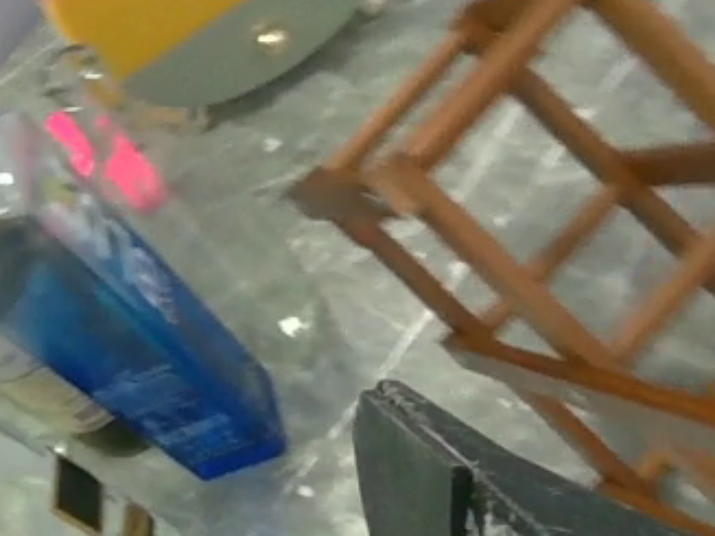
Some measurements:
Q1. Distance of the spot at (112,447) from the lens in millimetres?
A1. approx. 582 millimeters

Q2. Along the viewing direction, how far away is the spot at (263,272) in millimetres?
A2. approx. 636 millimeters

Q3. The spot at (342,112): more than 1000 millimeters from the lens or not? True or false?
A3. false

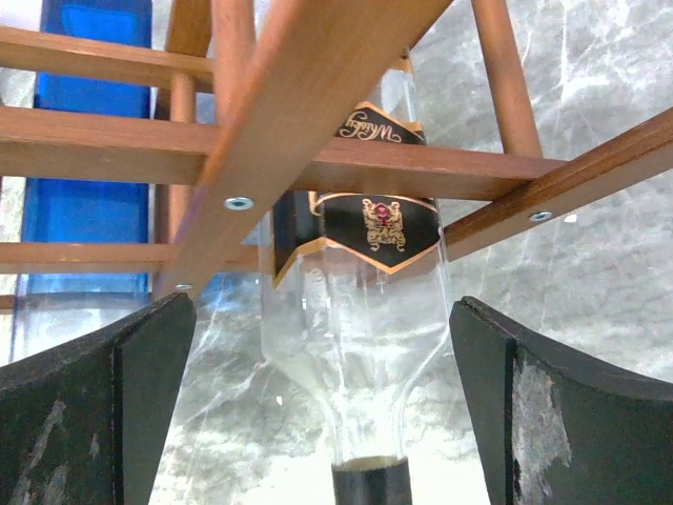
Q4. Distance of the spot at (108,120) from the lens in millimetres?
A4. approx. 108 millimeters

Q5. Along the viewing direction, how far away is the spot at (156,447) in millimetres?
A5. approx. 121 millimeters

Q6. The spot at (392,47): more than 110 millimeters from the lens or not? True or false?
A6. false

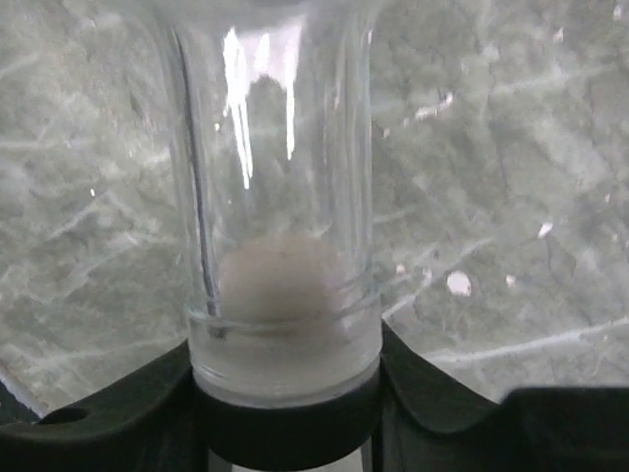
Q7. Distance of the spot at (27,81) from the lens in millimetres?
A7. approx. 142 millimeters

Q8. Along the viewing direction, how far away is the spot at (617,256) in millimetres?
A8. approx. 155 millimeters

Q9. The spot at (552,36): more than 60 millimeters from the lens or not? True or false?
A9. true

